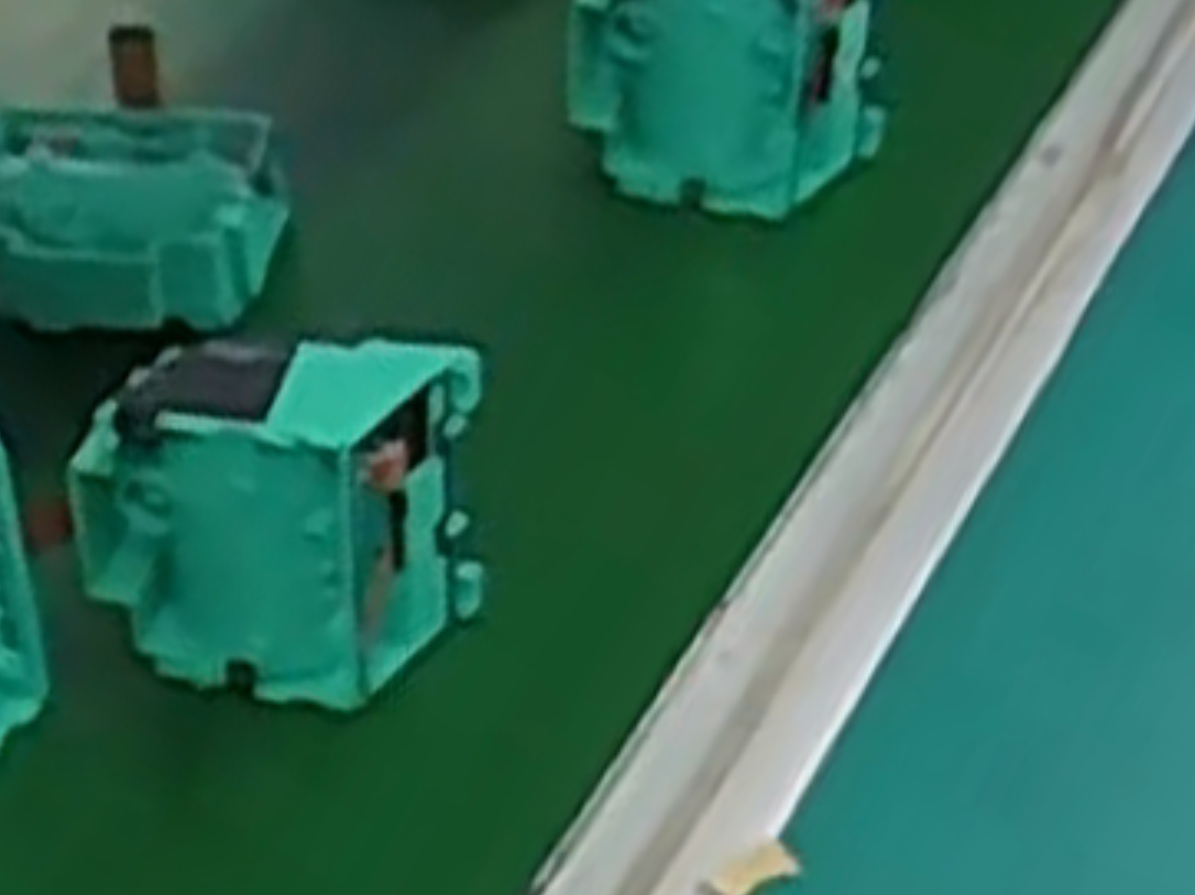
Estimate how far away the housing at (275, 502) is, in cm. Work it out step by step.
Endpoints: (69, 518), (469, 518)
True size ≈ 8.6 cm
Apparent size = 469 − 69 = 400 px
Focal length ≈ 2640 px
Depth = focal length × true size ÷ apparent size = 2640 × 8.6 ÷ 400 = 56.8 cm
